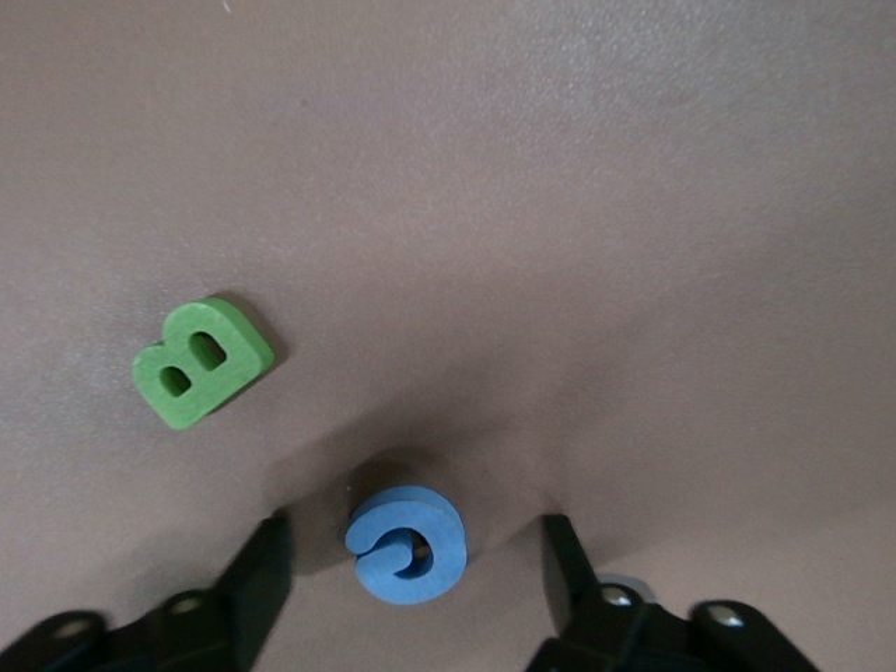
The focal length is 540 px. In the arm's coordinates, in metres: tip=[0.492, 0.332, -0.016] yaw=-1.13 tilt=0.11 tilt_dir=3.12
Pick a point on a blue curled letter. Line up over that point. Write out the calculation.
Blue curled letter: at (406, 543)
Where the gripper would land: (415, 535)
Gap right in the picture ≈ -0.001 m
Gap up in the picture ≈ 0.006 m
Picture right, in the arm's axes = (cos(yaw), sin(yaw)) = (cos(-1.13), sin(-1.13)) = (0.427, -0.904)
Picture up, in the arm's axes = (-sin(yaw), cos(yaw)) = (0.904, 0.427)
Move = gap right × picture right + gap up × picture up = -0.001 × (0.427, -0.904) + 0.006 × (0.904, 0.427) = (0.005, 0.003) m
Goal = tip + move = (0.492, 0.332) + (0.005, 0.003) = (0.497, 0.335) m
Length of the move = √(0.005² + 0.003²) = 0.006 m
Lined up before the move (within 0.02 m)? 0.006 < 0.02, so yes
